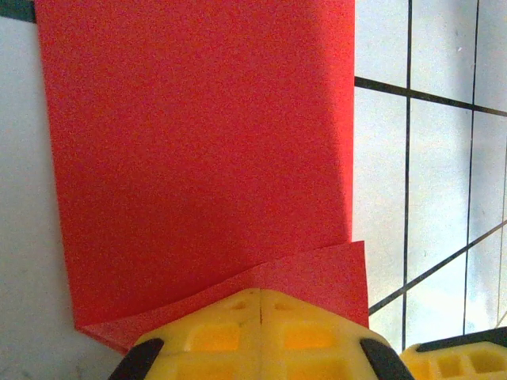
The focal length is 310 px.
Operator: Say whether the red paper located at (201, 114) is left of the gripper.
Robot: yes
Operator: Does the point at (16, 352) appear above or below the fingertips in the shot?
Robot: The point at (16, 352) appears below the fingertips in the shot.
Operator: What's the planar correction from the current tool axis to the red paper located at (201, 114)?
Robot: You'd move 14mm left and 55mm up.
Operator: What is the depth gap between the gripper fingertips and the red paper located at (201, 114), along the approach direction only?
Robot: 10mm ahead.
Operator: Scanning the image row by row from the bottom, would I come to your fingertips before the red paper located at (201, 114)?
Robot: Yes.
